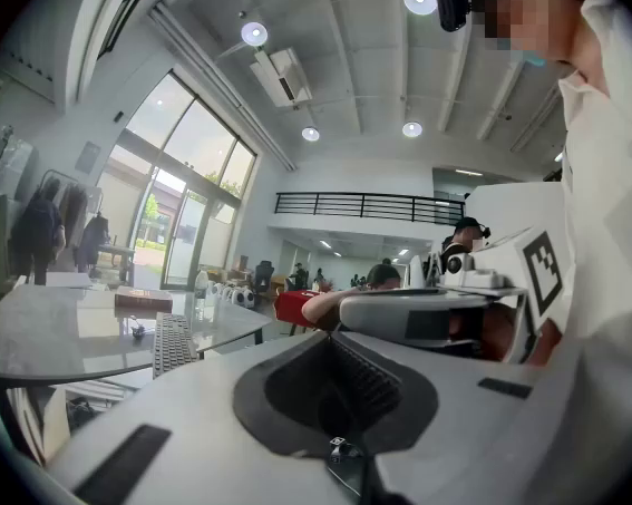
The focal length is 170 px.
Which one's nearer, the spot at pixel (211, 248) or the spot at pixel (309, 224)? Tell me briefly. Going with the spot at pixel (211, 248).
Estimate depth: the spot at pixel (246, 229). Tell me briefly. About 4.51 m.
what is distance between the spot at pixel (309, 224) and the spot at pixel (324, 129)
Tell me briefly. About 3.13 m.
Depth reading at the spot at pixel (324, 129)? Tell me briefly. 4.60 m or so.
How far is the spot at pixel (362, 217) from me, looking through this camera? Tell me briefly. That's 4.28 m.
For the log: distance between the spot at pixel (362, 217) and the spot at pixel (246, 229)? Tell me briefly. That's roughly 3.19 m.
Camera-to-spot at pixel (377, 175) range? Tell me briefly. The depth is 4.26 m.
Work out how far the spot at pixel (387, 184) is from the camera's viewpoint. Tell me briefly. Approximately 4.13 m.
